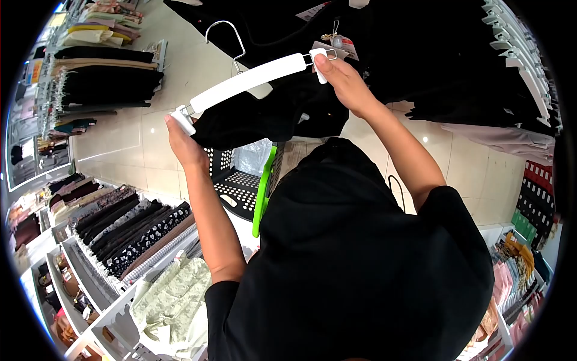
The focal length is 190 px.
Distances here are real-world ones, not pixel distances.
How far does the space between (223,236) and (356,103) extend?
1.084ft

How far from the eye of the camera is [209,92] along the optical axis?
0.871 feet

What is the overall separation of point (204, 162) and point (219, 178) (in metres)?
0.858

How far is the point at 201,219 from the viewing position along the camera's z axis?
0.315 m

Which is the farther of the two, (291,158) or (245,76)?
(291,158)

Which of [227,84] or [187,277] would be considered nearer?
[227,84]

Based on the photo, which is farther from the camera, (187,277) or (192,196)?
(187,277)

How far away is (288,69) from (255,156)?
104.1 cm

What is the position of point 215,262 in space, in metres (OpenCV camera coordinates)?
(-0.142, 0.171, 0.325)

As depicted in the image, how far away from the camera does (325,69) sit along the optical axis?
9.23 inches

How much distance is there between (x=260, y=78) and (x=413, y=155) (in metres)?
0.281

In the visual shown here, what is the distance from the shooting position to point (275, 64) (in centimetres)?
24.7

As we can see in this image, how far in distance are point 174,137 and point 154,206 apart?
158.1 centimetres

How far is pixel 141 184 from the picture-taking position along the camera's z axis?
70.89 inches

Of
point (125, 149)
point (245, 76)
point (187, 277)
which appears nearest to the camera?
point (245, 76)

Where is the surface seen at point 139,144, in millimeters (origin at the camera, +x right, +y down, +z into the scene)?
(-1701, -381, 1623)

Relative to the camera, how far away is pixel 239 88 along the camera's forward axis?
26.4 centimetres

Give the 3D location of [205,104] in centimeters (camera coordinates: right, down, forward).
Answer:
(-13.6, -12.2, 27.4)

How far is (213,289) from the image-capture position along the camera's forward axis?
284mm

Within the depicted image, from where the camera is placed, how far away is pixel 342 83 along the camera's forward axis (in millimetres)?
236

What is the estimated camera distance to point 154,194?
168.3 centimetres

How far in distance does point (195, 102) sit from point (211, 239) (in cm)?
25.1

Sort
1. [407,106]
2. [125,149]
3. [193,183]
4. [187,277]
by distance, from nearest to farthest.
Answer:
[193,183] → [187,277] → [407,106] → [125,149]
